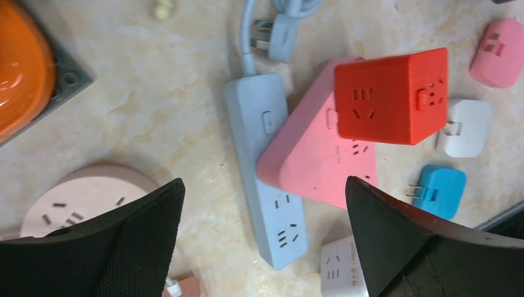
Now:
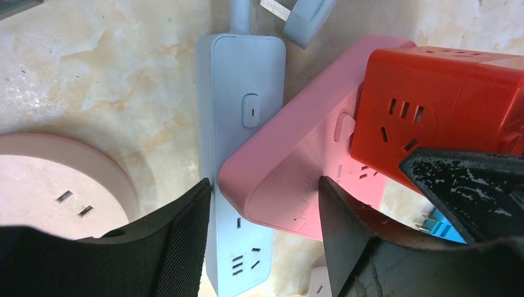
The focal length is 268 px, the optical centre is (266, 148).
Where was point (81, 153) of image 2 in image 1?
[126, 172]
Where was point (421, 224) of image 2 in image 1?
[411, 194]
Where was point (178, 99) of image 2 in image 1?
[184, 125]
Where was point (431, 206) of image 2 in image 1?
[416, 176]
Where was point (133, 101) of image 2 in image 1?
[155, 132]
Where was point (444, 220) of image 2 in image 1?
[430, 184]
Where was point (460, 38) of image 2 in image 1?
[390, 36]
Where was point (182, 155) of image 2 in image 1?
[195, 165]
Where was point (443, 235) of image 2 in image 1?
[433, 199]
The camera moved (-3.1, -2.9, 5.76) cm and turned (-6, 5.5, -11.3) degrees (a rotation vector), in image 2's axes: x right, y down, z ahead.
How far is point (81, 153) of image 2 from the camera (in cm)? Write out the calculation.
Match in image 1: (126, 172)
Lens distortion: small
With the camera's turn undone = (126, 172) rotated by (6, -5.5, 11.3) degrees = (92, 112)
Parallax in y = 112 - 153 = -41 px
Pixels from centre = 112 - 148 = -36 px
Depth = (focal length · move down - pixels from centre · move ahead) / parallax = (268 · (-2.9) - (-36) · 5.76) / (-41) = (-777.2 - (-207.36)) / (-41) = -569.84 / (-41) = 13.9 cm
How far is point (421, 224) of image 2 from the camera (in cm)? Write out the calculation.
Match in image 1: (411, 194)
Lens distortion: small
With the camera's turn undone = (411, 194) rotated by (6, -5.5, 11.3) degrees = (369, 188)
Parallax in x = 369 - 421 = -52 px
Pixels from centre = 369 - 266 = 103 px
Depth = (focal length · move right - pixels from centre · move ahead) / parallax = (268 · (-3.1) - 103 · 5.76) / (-52) = (-830.8 - 593.28) / (-52) = -1424.08 / (-52) = 27.4 cm
